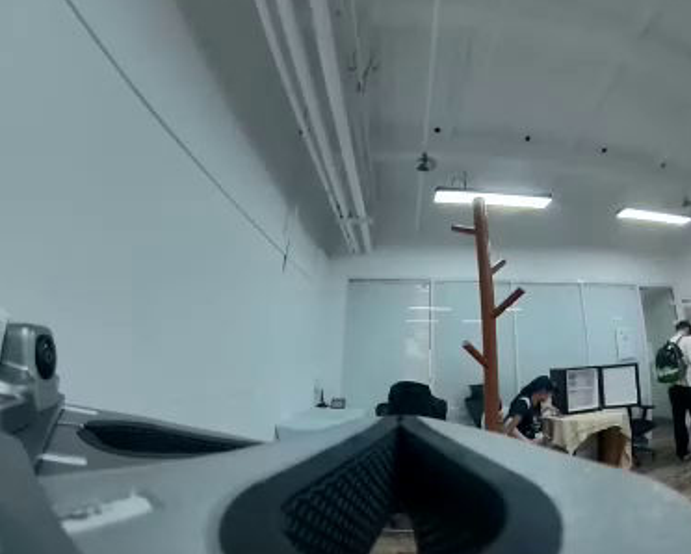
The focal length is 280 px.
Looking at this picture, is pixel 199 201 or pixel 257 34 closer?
pixel 199 201

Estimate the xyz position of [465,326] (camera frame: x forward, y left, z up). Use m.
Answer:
(3.234, -1.473, -0.622)

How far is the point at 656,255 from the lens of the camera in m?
2.88

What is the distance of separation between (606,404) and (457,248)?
257.6cm

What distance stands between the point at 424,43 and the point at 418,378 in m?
3.44

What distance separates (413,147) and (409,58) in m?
0.94

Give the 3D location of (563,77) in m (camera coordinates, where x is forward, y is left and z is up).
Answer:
(1.766, -1.918, 1.896)

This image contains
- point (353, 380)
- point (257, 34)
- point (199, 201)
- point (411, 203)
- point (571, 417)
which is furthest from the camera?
point (411, 203)

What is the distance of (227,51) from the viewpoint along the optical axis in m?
1.36

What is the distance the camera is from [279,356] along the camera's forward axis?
227.1 centimetres

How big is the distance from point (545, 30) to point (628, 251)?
364.0cm

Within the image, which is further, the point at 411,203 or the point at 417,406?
the point at 411,203

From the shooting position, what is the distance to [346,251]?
144.81 inches

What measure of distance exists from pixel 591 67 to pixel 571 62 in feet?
0.74

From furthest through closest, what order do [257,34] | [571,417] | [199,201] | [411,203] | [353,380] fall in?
[411,203] > [353,380] > [571,417] > [257,34] > [199,201]

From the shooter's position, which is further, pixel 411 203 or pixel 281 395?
pixel 411 203

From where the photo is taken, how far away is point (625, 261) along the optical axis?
9.816 ft

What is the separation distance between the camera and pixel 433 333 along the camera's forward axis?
129.14 inches

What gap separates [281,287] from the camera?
2.33 m

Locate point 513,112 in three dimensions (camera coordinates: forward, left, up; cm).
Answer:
(230.8, -166.2, 173.1)

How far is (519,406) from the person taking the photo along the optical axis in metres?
2.08

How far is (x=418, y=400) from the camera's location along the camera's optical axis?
1.96 metres

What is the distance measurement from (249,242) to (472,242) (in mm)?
2869
